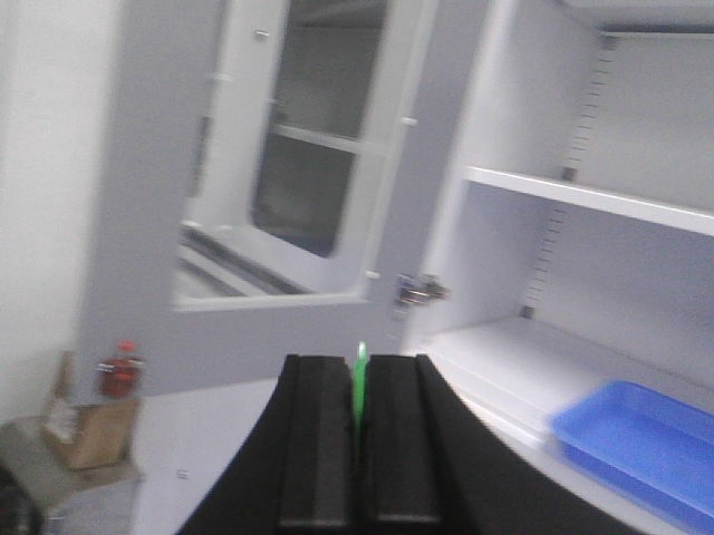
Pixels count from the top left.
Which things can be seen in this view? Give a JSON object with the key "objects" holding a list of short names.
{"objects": ["black gripper fingers", "thin green object", "open cabinet door", "cabinet shelves", "blue tray", "brown box", "red object"]}

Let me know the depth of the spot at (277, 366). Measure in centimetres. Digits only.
61.5

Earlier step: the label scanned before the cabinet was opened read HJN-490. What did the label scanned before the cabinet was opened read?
The scanned label read HJN-490.

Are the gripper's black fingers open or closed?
Closed or nearly closed

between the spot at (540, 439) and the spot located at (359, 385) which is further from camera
spot at (540, 439)

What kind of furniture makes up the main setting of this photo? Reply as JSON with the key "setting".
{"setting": "cabinet with shelves and an open door"}

